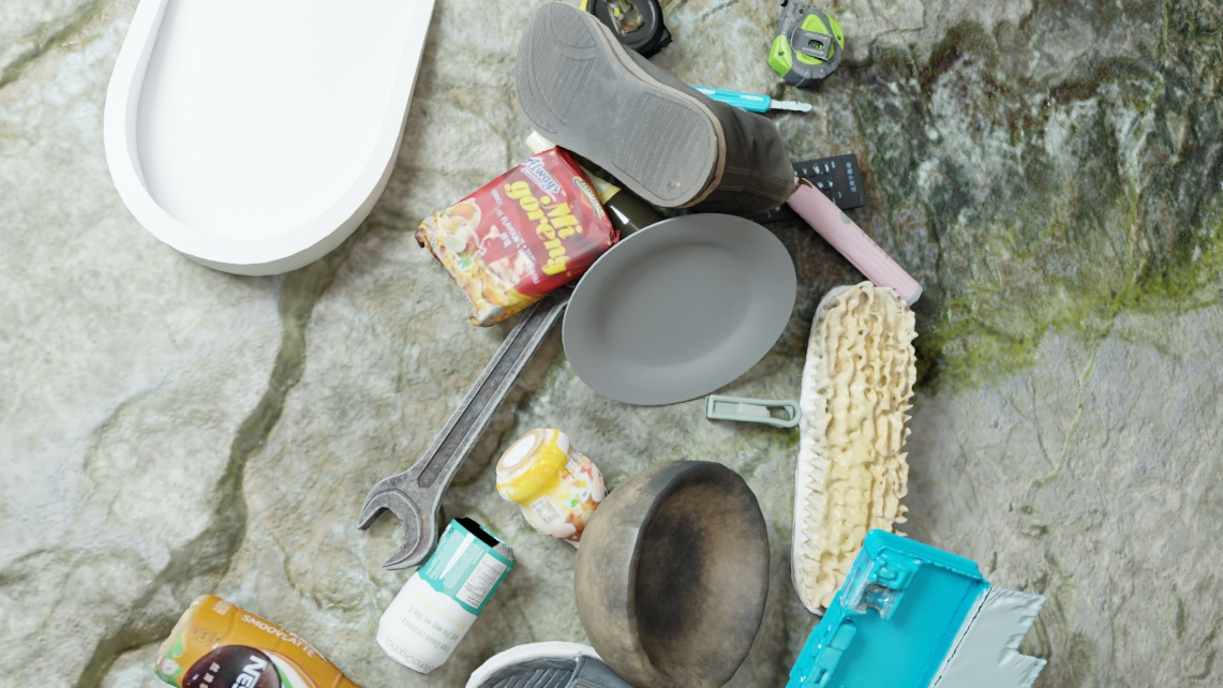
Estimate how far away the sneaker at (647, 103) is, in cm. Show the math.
Edges: (520, 43), (786, 200)
True span across the view ≈ 22.7 cm
Span in pixels = √((786 - 520)² + (200 - 43)²) = 309 px
Focal length ≈ 980 px
Depth = focal length · true span / span in pixels = 980 · 22.7 / 309 = 72.0 cm
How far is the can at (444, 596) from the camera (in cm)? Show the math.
Edges: (489, 533), (397, 661)
True span across the view ≈ 11.1 cm
Span in pixels = √((489 - 397)² + (661 - 533)²) = 158 px
Depth = focal length · true span / span in pixels = 980 · 11.1 / 158 = 68.8 cm
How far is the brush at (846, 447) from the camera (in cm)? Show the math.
Edges: (846, 286), (821, 614)
True span across the view ≈ 26.0 cm
Span in pixels = √((846 - 821)² + (614 - 286)²) = 329 px
Depth = focal length · true span / span in pixels = 980 · 26.0 / 329 = 77.4 cm
